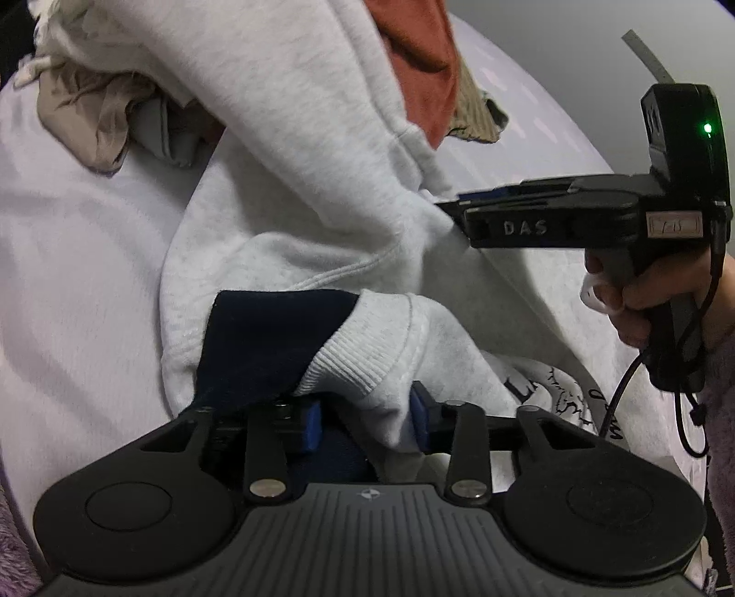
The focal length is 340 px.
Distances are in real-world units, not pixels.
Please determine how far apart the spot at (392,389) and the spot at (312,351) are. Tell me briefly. That's roughly 30mm.
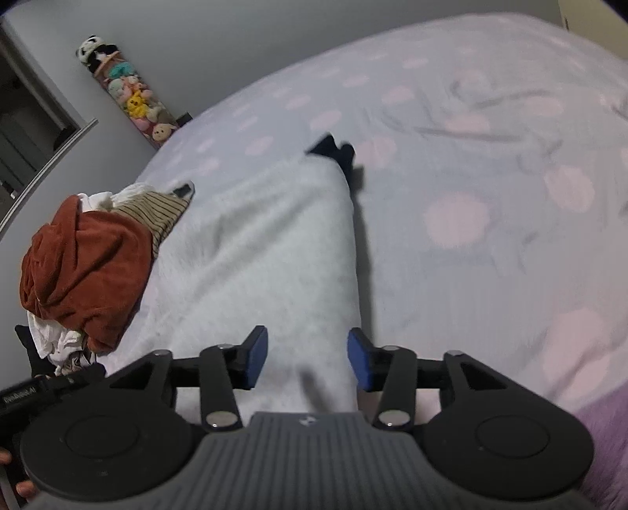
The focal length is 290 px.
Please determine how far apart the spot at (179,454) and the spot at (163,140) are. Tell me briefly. That's roughly 2242mm.
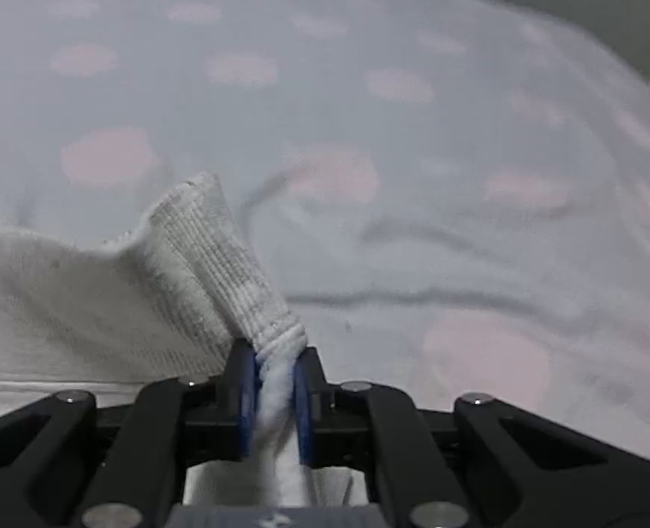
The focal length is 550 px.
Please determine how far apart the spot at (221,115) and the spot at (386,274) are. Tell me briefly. That's roughly 168mm.
